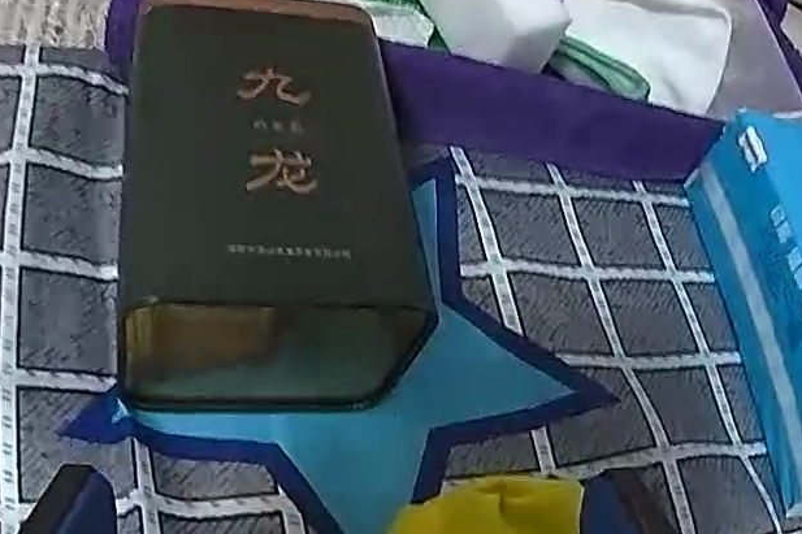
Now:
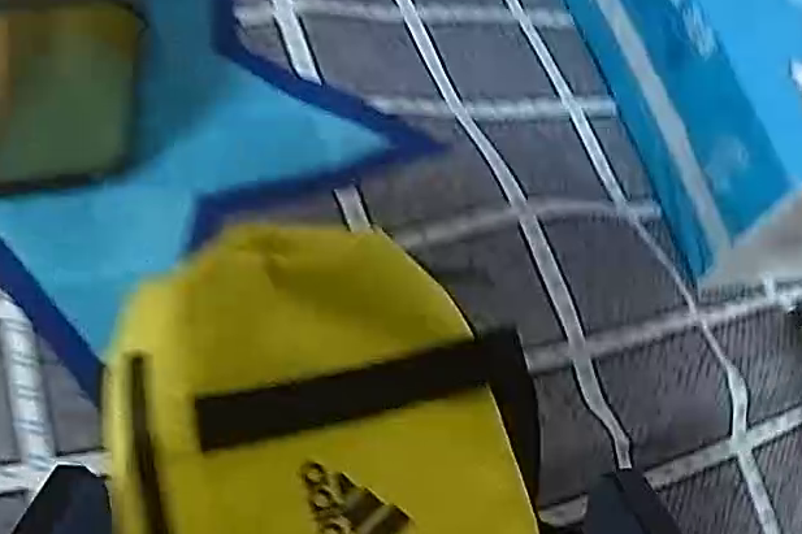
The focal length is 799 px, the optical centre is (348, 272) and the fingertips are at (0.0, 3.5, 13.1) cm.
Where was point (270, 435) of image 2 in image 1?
out of view
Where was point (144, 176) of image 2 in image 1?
[390, 405]
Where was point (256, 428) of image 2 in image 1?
out of view
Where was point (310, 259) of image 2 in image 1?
[528, 500]
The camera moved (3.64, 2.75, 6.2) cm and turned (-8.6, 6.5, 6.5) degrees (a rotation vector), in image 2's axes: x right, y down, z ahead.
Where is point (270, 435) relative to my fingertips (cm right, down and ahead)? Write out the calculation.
Same point in image 1: out of view, so can't triangulate
Estimated depth ≈ 14.4 cm
Right of the camera = (x − centre x) × depth ÷ focal length = (270 − 348) × 14.4 ÷ 799 = -1.4 cm
Down from the camera = (y − centre y) × depth ÷ focal length = (435 − 272) × 14.4 ÷ 799 = 2.9 cm
From the fingertips = (right, down, depth) − fingertips = (-1.4, 2.9, 14.4) − (0.0, 3.5, 13.1) = (-1.4, -0.6, 1.3) cm
Between the fingers? maybe
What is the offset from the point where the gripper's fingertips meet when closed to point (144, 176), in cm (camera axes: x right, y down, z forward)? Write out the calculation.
Same point in image 1: (390, 405)
Lens distortion: small
Corrected for the turn = (390, 405) rotated by (8.6, -6.5, -6.5) degrees = (307, 284)
Disparity in x = 307 − 144 = 163 px
Pixels from centre = 307 − 348 = -41 px
Depth = (focal length × move right − pixels from centre × move ahead) ÷ disparity = (799 × 3.64 − (-41) × 6.2) ÷ 163 = (2908.36 − (-254.2)) ÷ 163 = 3162.56 ÷ 163 = 19.4 cm
Right of the camera ≈ -5.1 cm
Down from the camera ≈ -2.4 cm
From the fingertips = (right, down, depth) − fingertips = (-5.1, -2.4, 19.4) − (0.0, 3.5, 13.1) = (-5.1, -5.9, 6.3) cm
Between the fingers? no
